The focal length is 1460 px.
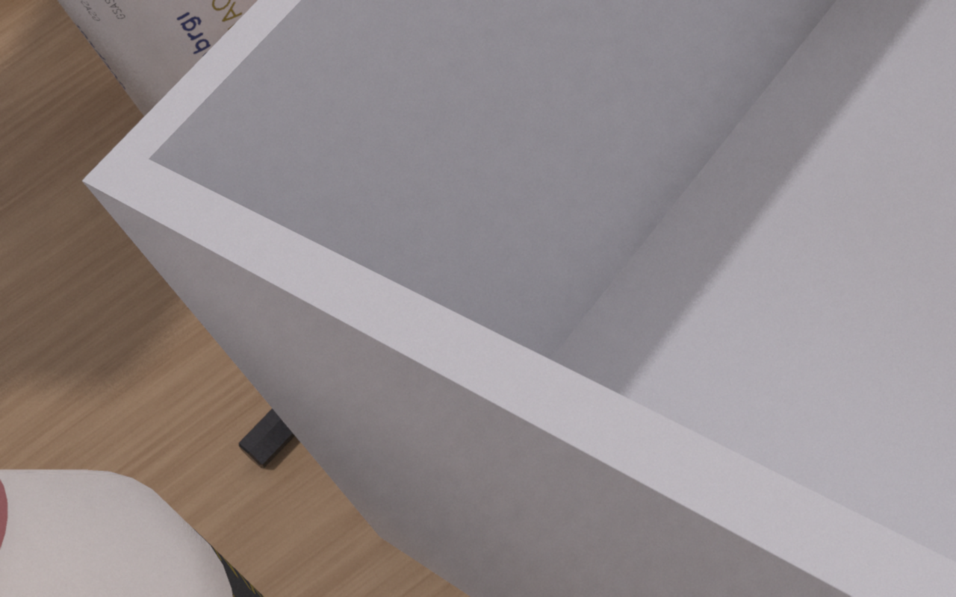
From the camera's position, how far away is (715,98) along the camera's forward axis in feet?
1.106

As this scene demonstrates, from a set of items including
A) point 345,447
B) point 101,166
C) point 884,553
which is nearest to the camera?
point 884,553

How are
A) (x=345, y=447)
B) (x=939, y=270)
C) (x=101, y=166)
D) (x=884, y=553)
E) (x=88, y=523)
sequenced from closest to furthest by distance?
(x=884, y=553)
(x=88, y=523)
(x=101, y=166)
(x=345, y=447)
(x=939, y=270)

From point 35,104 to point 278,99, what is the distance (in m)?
0.244

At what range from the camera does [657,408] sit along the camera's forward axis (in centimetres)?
30.8

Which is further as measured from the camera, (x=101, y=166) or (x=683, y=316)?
(x=683, y=316)

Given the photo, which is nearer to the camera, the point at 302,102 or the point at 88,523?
the point at 88,523

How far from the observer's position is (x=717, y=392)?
305 millimetres

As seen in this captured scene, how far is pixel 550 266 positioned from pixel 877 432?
76mm

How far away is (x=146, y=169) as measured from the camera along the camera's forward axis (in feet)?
0.735

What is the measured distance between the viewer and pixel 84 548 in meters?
0.201

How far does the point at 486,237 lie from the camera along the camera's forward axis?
293 millimetres

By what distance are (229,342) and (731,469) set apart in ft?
0.391

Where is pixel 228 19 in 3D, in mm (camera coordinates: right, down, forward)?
(-61, -68, 358)

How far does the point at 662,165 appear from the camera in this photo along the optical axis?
331 mm

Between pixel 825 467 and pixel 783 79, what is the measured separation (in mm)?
108

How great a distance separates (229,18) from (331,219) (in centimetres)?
11.8

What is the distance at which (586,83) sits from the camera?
300 millimetres

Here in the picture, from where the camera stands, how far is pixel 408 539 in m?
0.294

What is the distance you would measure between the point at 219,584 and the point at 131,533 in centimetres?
1.8

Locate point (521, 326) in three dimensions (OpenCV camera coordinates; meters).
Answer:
(0.009, 0.006, 0.313)

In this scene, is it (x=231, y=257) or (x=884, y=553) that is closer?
(x=884, y=553)

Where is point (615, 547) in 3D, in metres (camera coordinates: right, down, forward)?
(0.018, 0.032, 0.191)
